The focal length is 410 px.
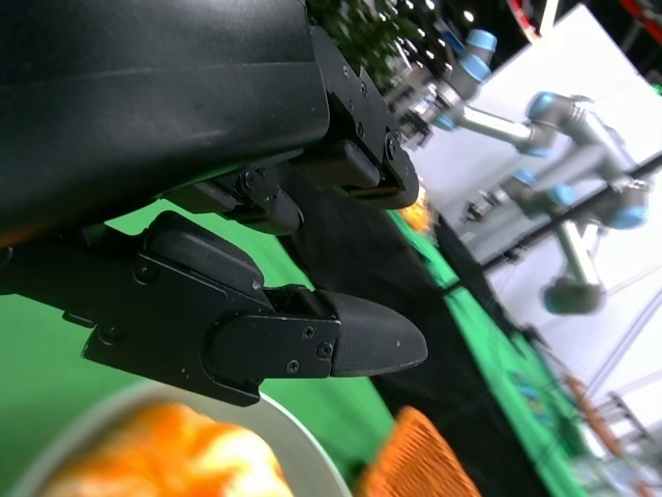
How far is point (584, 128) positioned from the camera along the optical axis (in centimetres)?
154.1

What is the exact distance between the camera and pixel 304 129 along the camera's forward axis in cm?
8.2

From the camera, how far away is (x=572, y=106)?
1537 mm

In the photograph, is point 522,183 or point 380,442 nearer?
point 380,442

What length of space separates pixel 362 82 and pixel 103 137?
8.5 centimetres

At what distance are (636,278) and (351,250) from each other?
4.841ft

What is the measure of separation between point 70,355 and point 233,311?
0.23 m

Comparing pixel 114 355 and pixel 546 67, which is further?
pixel 546 67

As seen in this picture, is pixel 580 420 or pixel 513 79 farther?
pixel 513 79

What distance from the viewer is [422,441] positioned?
44.1 cm

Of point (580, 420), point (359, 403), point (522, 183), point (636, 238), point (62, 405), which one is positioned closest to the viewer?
point (62, 405)

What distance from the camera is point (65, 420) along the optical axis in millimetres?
239

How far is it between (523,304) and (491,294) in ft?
2.49

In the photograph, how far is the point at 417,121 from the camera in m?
1.16

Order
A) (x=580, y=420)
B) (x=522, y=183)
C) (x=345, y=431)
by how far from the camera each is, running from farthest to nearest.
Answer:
(x=522, y=183) > (x=580, y=420) > (x=345, y=431)

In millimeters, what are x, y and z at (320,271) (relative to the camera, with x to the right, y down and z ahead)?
(-44, 55, 994)

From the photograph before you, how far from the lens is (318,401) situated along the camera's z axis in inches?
17.59

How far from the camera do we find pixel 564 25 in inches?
69.61

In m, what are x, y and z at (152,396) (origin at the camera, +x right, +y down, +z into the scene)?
(-0.094, 0.074, 0.204)

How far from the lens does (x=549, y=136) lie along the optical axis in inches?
61.87

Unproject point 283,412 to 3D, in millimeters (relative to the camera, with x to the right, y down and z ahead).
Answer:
(-35, 104, 258)

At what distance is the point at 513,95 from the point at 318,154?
2012 millimetres

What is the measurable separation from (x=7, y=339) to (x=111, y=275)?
8.94 inches
